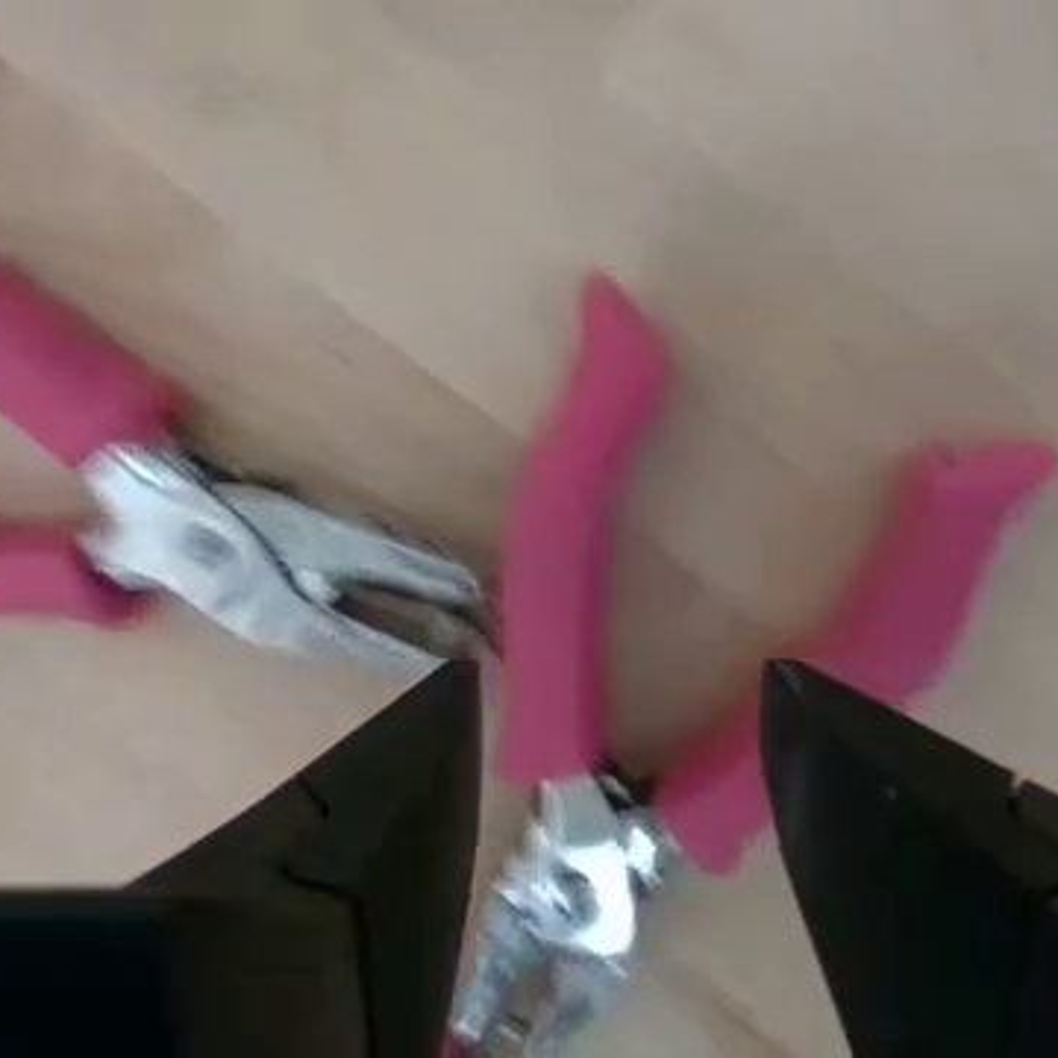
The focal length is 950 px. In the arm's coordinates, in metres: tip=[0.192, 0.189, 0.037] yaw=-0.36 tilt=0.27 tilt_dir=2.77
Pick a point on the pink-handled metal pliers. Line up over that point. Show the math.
Pink-handled metal pliers: pixel (568, 636)
Where the gripper would land: (666, 566)
Gap right in the image ≈ -0.014 m
Gap up in the image ≈ -0.009 m
Image right, in the arm's axes = (cos(yaw), sin(yaw)) = (cos(-0.36), sin(-0.36)) = (0.936, -0.352)
Image up, in the arm's axes = (-sin(yaw), cos(yaw)) = (0.352, 0.936)
Move = gap right * image right + gap up * image up = -0.014 * (0.936, -0.352) + (-0.009) * (0.352, 0.936) = (-0.016, -0.003) m
New position = tip + move = (0.192, 0.189) + (-0.016, -0.003) = (0.176, 0.186) m
Distance to move = sqrt((-0.016)^2 + (-0.003)^2) = 0.016 m
Lined up already (within 0.02 m)? 0.016 < 0.02, so yes
